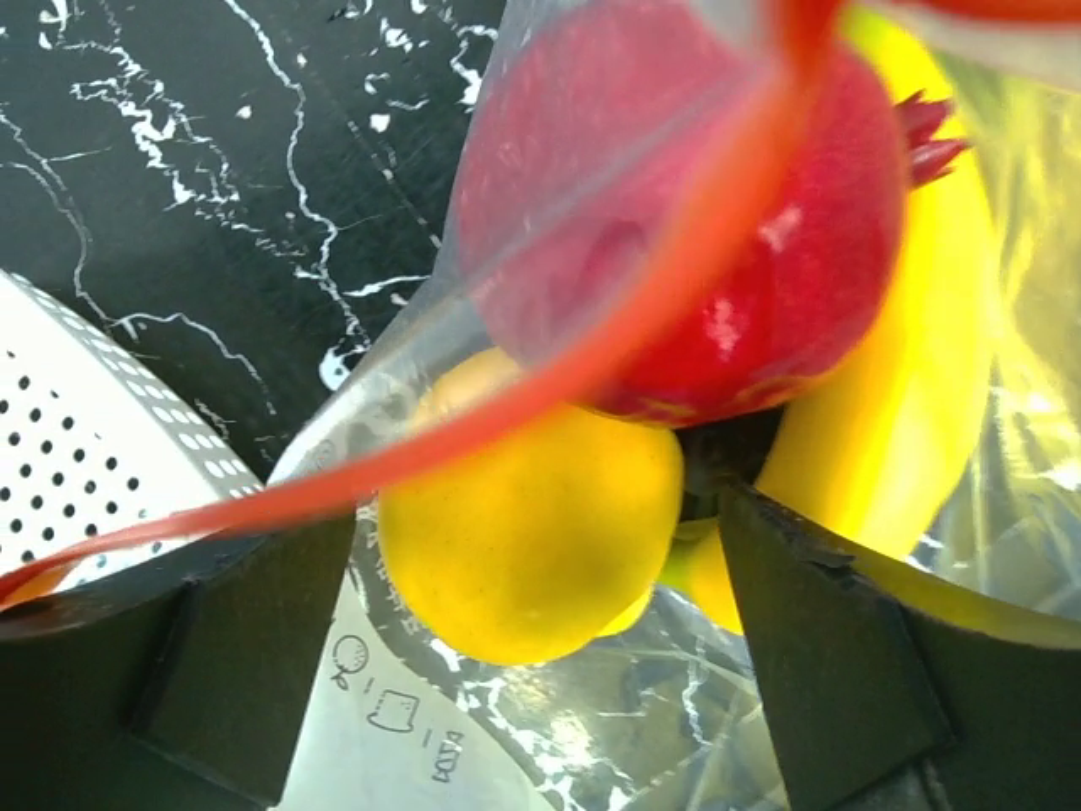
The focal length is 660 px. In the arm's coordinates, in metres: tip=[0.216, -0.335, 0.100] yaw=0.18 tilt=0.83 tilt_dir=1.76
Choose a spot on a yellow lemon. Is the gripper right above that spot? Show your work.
Yellow lemon: pixel (524, 526)
Spot straight below the gripper: (534, 497)
Gap right in the picture ≈ -0.002 m
Gap up in the picture ≈ -0.007 m
Picture right, in the arm's axes = (cos(yaw), sin(yaw)) = (cos(0.18), sin(0.18)) = (0.984, 0.179)
Picture up, in the arm's axes = (-sin(yaw), cos(yaw)) = (-0.179, 0.984)
Move = gap right × picture right + gap up × picture up = -0.002 × (0.984, 0.179) + (-0.007) × (-0.179, 0.984) = (-0.001, -0.007) m
Goal = tip + move = (0.216, -0.335) + (-0.001, -0.007) = (0.215, -0.342) m
Length of the move = √((-0.001)² + (-0.007)²) = 0.007 m
Lined up (within 0.02 m)? 0.007 < 0.02, so yes
